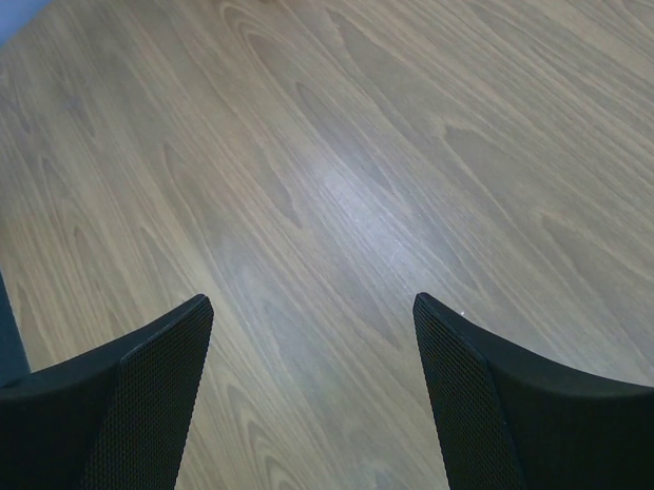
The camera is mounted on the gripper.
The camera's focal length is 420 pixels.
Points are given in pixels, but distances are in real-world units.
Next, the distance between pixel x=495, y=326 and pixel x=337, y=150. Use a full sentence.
The actual distance between pixel x=495, y=326 and pixel x=337, y=150 is close to 0.197m.
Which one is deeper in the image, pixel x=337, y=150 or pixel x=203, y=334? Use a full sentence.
Between pixel x=203, y=334 and pixel x=337, y=150, the one lying at greater depth is pixel x=337, y=150.
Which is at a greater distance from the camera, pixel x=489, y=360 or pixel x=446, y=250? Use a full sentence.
Ranking pixel x=489, y=360 and pixel x=446, y=250 by depth, the farther comes out as pixel x=446, y=250.
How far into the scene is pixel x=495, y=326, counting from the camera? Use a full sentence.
The estimated depth of pixel x=495, y=326 from the camera is 0.299m.
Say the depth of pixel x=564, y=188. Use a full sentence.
The estimated depth of pixel x=564, y=188 from the camera is 0.309m.
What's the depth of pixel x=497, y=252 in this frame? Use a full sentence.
The estimated depth of pixel x=497, y=252 from the camera is 0.312m.
